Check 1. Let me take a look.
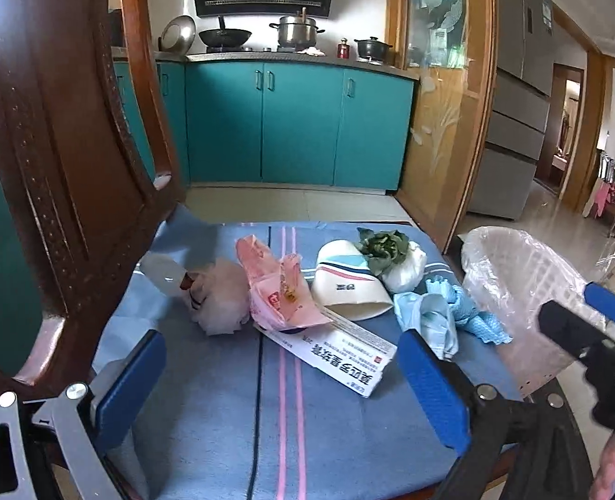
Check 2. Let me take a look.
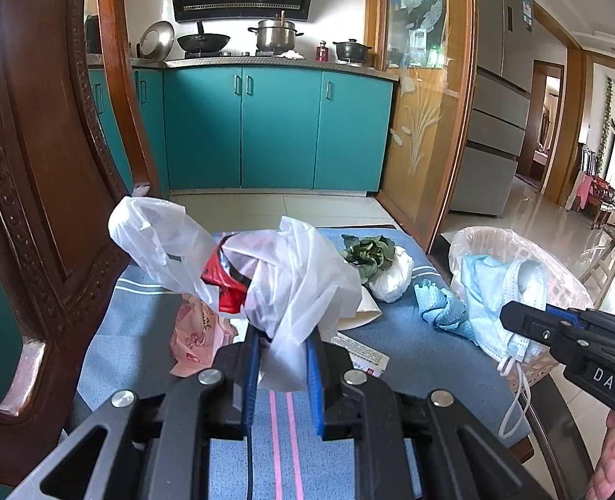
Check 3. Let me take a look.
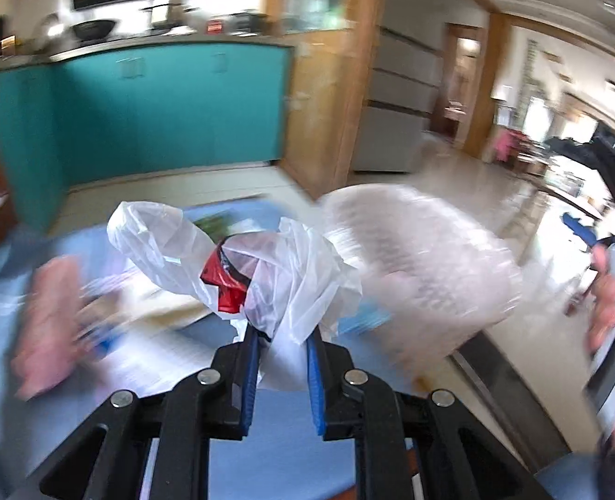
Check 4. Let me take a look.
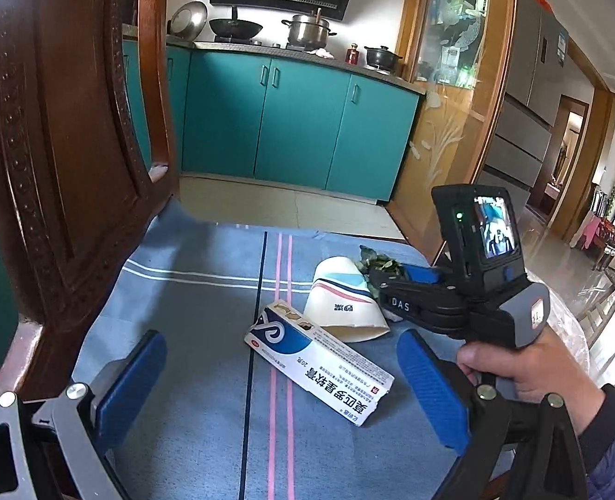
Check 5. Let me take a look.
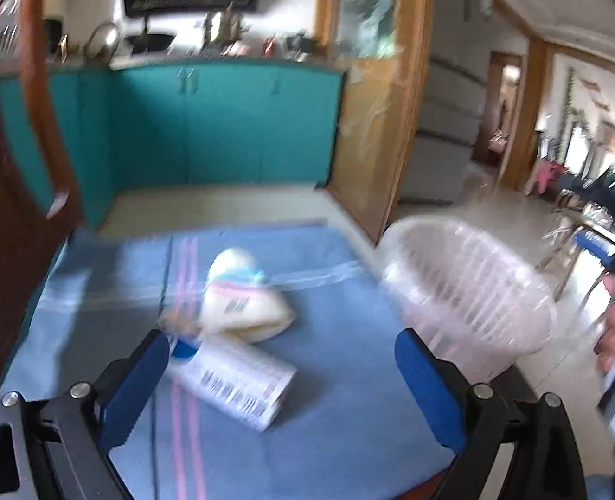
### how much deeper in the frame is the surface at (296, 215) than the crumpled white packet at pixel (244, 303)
119.5 cm.

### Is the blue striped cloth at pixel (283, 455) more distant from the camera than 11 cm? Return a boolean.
True

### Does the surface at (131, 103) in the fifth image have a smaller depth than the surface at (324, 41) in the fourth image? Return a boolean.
True

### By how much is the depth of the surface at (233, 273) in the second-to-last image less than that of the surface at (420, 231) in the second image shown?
99.3 cm.

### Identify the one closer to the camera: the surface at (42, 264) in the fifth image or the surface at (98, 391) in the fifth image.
The surface at (98, 391) in the fifth image.

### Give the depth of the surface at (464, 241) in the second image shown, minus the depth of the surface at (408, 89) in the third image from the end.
-120.2 cm.

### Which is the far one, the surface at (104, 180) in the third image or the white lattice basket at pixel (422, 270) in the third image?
The surface at (104, 180) in the third image.

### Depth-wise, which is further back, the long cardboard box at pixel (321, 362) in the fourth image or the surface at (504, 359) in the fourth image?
The long cardboard box at pixel (321, 362) in the fourth image.

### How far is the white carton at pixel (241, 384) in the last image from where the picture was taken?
19.6 cm.

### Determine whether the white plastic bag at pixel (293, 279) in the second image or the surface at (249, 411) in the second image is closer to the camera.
The surface at (249, 411) in the second image.

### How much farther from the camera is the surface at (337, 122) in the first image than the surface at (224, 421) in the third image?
139.5 cm.

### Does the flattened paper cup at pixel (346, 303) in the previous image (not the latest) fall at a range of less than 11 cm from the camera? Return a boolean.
False

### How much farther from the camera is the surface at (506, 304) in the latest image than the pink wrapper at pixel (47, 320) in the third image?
24.4 cm.

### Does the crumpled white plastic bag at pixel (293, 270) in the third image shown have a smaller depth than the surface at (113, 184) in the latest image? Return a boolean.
True

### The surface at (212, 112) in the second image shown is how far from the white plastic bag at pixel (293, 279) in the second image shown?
149.3 cm.

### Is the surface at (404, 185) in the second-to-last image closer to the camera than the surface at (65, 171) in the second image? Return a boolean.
False

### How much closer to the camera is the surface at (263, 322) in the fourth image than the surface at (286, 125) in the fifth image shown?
121.0 cm.

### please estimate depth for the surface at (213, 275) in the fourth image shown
32.6 cm.

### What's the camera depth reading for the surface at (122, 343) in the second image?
23.7 cm.

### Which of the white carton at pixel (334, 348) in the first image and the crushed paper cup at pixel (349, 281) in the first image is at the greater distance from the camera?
The crushed paper cup.

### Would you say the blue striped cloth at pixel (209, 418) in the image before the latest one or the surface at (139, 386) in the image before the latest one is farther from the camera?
The blue striped cloth at pixel (209, 418) in the image before the latest one.

